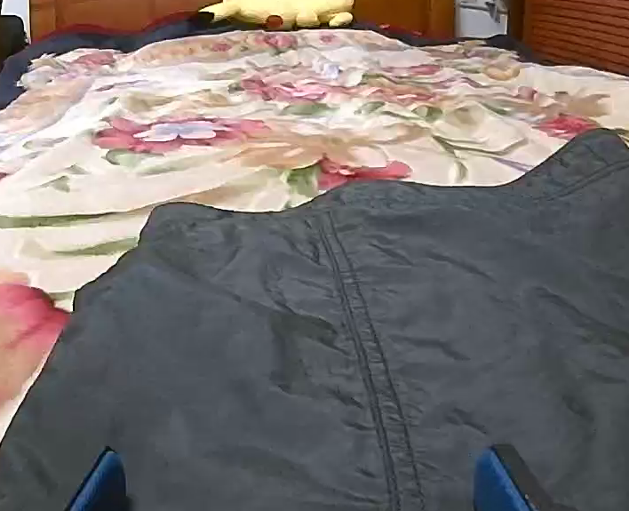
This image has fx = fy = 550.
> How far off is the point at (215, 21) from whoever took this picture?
In camera coordinates, the point at (215, 21) has a depth of 1.421 m.
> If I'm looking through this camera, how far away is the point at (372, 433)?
Relative to the camera, the point at (372, 433) sits at a depth of 0.132 m.
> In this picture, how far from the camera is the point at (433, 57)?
The scene depth at the point at (433, 57) is 1.332 m.
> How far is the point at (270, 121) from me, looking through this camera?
From the lens, the point at (270, 121) is about 0.640 m away.
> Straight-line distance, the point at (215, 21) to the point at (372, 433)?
The point at (372, 433) lies at a distance from the point at (215, 21) of about 1.494 m.
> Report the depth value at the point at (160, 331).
The distance between the lens and the point at (160, 331) is 0.162 m.
